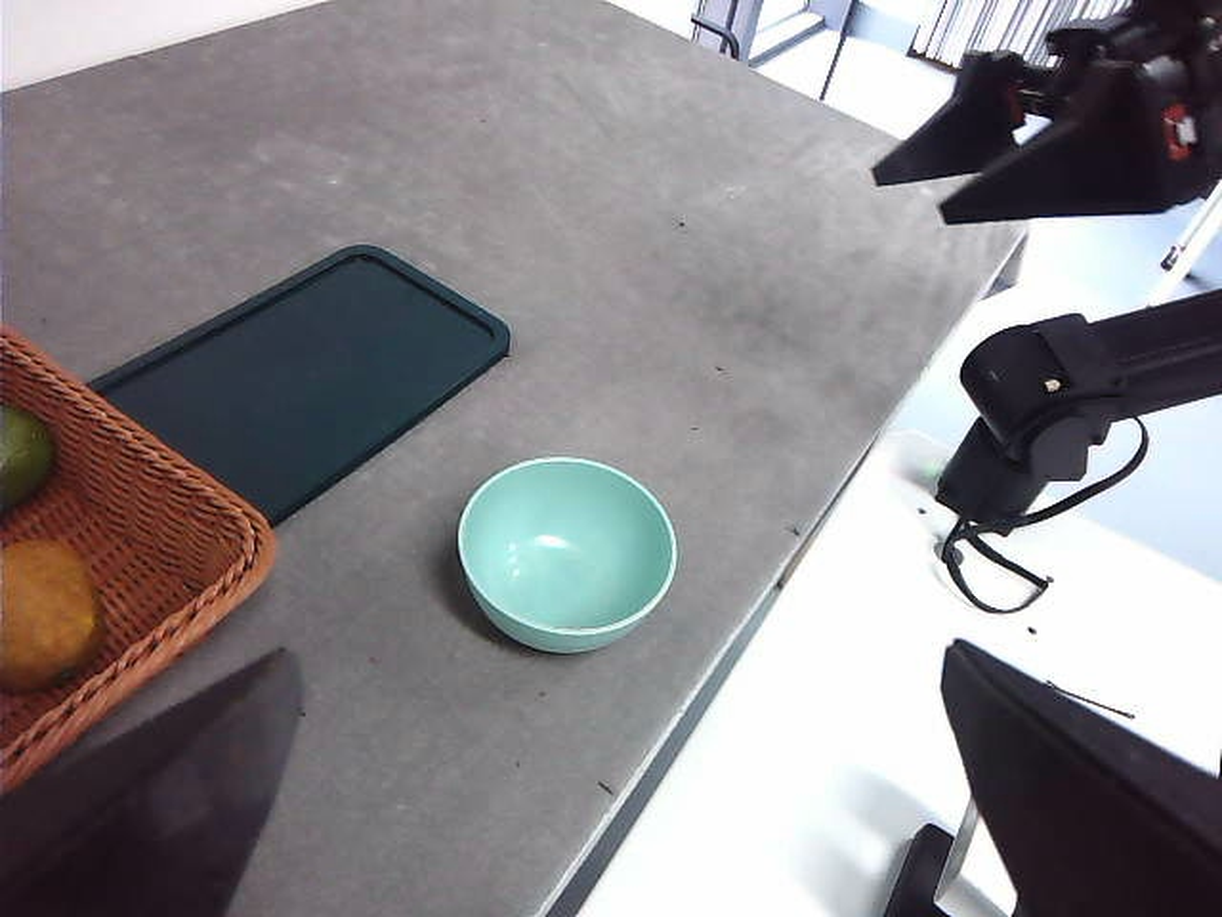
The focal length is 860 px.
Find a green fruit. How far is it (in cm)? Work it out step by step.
Position in the image: (27, 447)
Endpoints: (27, 413), (27, 495)
Apparent span = 495 - 413 = 82 px
Actual span ~ 4.4 cm
Distance = focal length * actual span / apparent span = 860 * 4.4 / 82 = 46.1 cm
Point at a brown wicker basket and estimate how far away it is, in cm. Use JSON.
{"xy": [176, 549], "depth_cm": 46.0}
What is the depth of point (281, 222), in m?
0.706
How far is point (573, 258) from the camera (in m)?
0.745
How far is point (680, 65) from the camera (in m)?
1.044
